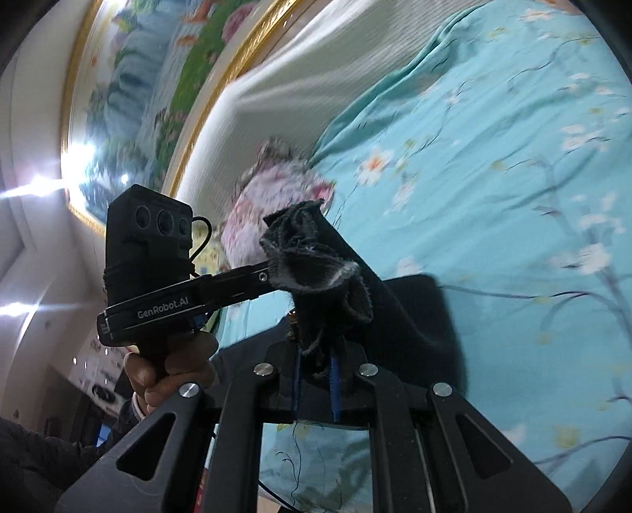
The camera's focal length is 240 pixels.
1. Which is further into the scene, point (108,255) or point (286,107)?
point (286,107)
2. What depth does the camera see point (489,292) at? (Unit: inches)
around 5.6 inches
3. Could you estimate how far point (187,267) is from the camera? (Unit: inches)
around 6.3 inches
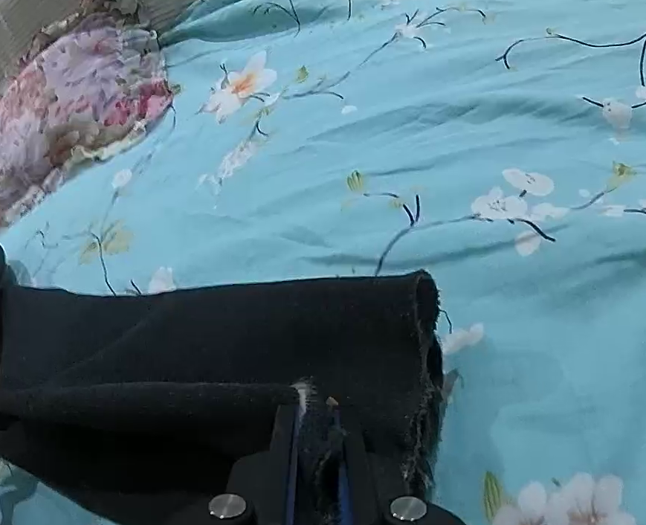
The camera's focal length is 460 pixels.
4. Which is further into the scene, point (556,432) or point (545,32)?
point (545,32)
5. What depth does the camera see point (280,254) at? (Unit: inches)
around 10.0 inches
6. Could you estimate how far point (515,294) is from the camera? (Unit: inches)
around 6.4 inches
